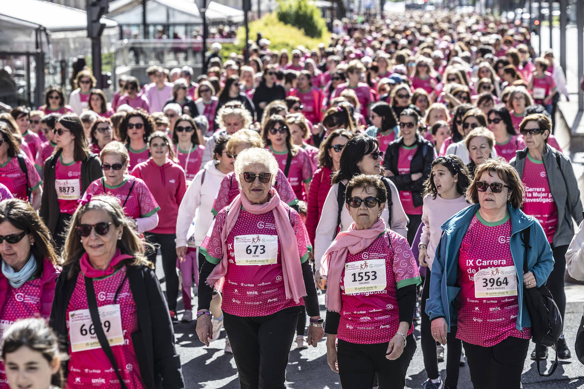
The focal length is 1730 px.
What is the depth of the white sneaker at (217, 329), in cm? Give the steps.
Edges: (213, 317), (213, 340)
Real size parallel to the image plane ~ 19.7 cm
Apparent size = 340 - 317 = 23 px
Depth = focal length * real size / apparent size = 1730 * 19.7 / 23 = 1481.8 cm
